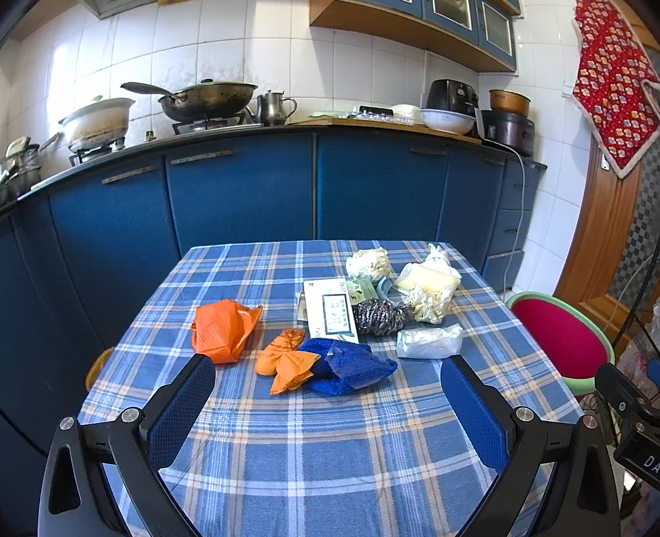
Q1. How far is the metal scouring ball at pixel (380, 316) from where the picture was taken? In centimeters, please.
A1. About 28.9 cm.

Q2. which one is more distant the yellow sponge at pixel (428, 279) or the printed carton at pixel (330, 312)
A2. The yellow sponge is more distant.

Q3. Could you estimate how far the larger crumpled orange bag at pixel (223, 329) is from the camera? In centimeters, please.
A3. I'd estimate 26.8 cm.

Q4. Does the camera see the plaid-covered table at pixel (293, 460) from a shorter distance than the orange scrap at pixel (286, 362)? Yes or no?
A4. yes

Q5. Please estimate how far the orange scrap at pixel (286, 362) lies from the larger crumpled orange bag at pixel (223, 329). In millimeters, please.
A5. The distance is about 84 mm.

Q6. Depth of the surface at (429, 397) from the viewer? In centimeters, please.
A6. Its depth is about 22.8 cm.

